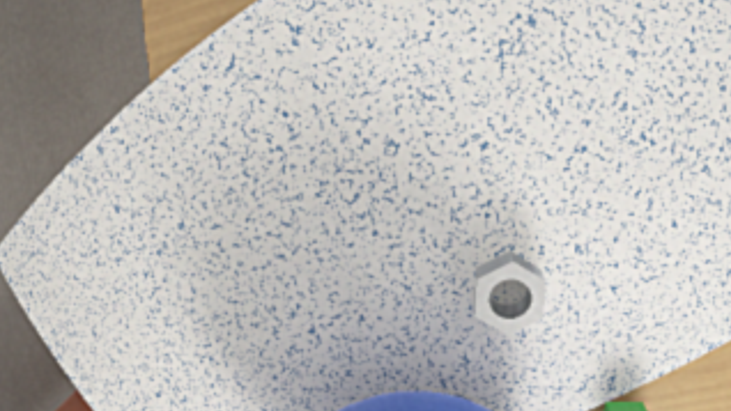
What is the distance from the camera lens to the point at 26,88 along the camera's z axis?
527 millimetres

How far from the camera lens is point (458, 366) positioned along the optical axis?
0.25 meters

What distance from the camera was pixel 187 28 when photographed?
0.799 feet

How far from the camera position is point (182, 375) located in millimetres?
289

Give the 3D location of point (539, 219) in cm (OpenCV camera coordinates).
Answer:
(8.1, 0.5, 23.0)

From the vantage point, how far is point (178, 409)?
29.7cm

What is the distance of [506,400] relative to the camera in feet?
0.83

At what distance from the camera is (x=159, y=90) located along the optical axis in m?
0.25

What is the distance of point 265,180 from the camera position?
251 mm

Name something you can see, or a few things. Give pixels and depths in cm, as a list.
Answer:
- nut (516,311): 23.2 cm

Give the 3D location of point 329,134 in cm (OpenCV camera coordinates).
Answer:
(-1.7, -3.4, 24.0)
